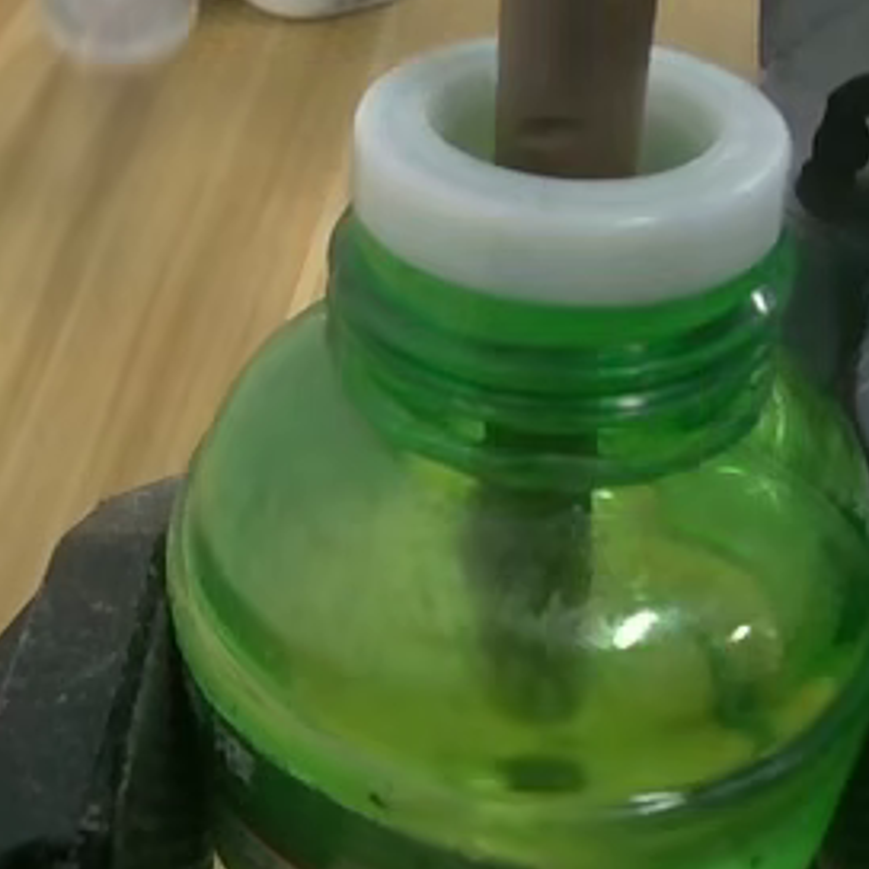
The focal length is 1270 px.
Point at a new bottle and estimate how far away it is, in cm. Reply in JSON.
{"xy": [525, 646], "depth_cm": 6.3}
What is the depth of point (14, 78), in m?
0.314
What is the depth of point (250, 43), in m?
0.326
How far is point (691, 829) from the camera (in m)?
0.065
